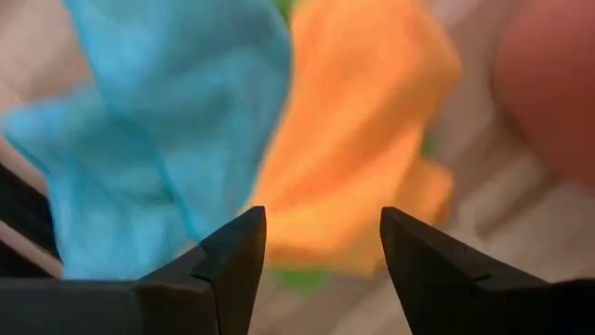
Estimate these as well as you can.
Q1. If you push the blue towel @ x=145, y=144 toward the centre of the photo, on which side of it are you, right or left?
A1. left

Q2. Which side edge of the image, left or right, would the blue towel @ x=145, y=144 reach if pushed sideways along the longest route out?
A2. right

